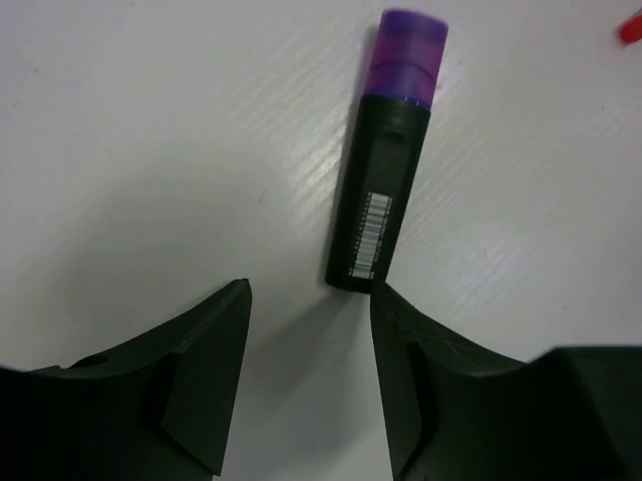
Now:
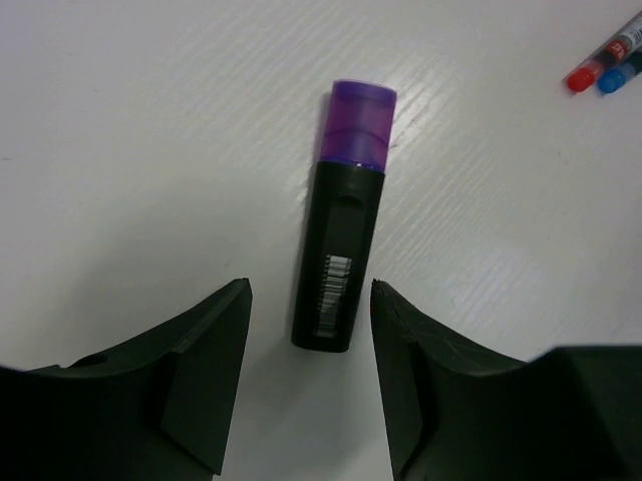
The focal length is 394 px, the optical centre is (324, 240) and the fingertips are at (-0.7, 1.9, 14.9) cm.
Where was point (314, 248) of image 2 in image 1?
[355, 183]
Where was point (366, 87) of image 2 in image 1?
[418, 18]
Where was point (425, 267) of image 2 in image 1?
[460, 215]
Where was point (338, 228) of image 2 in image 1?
[381, 165]
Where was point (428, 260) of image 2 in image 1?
[464, 208]
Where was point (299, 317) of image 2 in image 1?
[335, 255]
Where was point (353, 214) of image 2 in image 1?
[397, 151]
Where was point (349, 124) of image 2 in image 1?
[398, 56]
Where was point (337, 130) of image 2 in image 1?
[385, 62]
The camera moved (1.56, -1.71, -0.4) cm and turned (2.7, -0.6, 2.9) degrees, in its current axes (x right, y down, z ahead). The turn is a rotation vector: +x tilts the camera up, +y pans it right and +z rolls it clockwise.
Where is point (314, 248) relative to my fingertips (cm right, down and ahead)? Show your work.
In image 1: (355, 183)
Lens distortion: small
Without the rotation = (355, 183) rotated by (-2.7, 0.6, -2.9) degrees = (357, 200)
Parallax in y = 200 - 248 = -48 px
Pixels from centre = 200 - 240 = -40 px
Depth = (focal length * move down - pixels from centre * move ahead) / parallax = (394 * (-1.71) - (-40) * (-0.4)) / (-48) = (-673.74 - 16) / (-48) = -689.74 / (-48) = 14.4 cm
Right of the camera = (x - centre x) * depth / focal length = (314 - 324) * 14.4 / 394 = -0.4 cm
Down from the camera = (y - centre y) * depth / focal length = (248 - 240) * 14.4 / 394 = 0.3 cm
Offset = (right, down, depth) - fingertips = (-0.4, 0.3, 14.4) - (-0.7, 1.9, 14.9) = (0.3, -1.6, -0.5) cm
Between the fingers? maybe
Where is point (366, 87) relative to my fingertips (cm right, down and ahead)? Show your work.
In image 1: (418, 18)
Lens distortion: small
Without the rotation = (418, 18) rotated by (-2.7, 0.6, -2.9) degrees = (409, 37)
Parallax in y = 37 - 87 = -50 px
Pixels from centre = 37 - 240 = -203 px
Depth = (focal length * move down - pixels from centre * move ahead) / parallax = (394 * (-1.71) - (-203) * (-0.4)) / (-50) = (-673.74 - 81.2) / (-50) = -754.94 / (-50) = 15.1 cm
Right of the camera = (x - centre x) * depth / focal length = (366 - 324) * 15.1 / 394 = 1.6 cm
Down from the camera = (y - centre y) * depth / focal length = (87 - 240) * 15.1 / 394 = -5.9 cm
Offset = (right, down, depth) - fingertips = (1.6, -5.9, 15.1) - (-0.7, 1.9, 14.9) = (2.3, -7.8, 0.2) cm
Between the fingers? no
